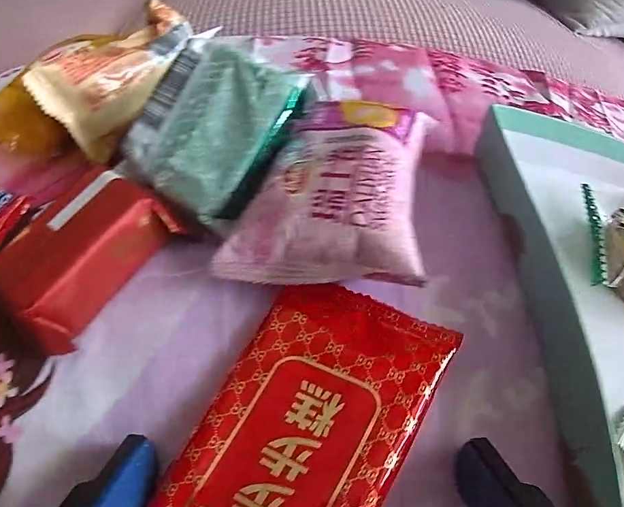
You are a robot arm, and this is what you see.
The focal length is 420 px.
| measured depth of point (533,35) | 29.3 cm |
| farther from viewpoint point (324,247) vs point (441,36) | point (441,36) |
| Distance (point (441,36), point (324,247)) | 23.3 cm |
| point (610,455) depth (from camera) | 7.1 cm |
